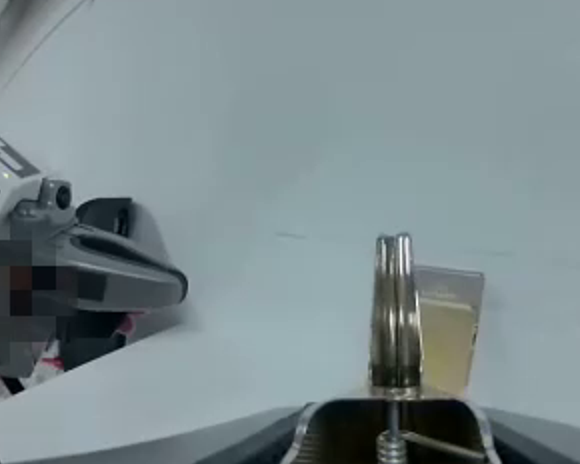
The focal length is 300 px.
Which is at a greater distance from the camera, the spot at pixel x=527, y=43 or the spot at pixel x=371, y=37? -> The spot at pixel x=371, y=37.
How far from the camera would you say the spot at pixel x=271, y=37 is? -> 70.6 centimeters.
From the camera, how far is the spot at pixel x=111, y=215? -> 99.3 centimeters.
Depth reading at the spot at pixel x=475, y=179? -> 48.7 centimeters.
distance from camera to the spot at pixel x=559, y=195? -> 40.1 centimeters.
Guess how far the spot at pixel x=461, y=161 is from the lens. -> 50.0 centimeters.
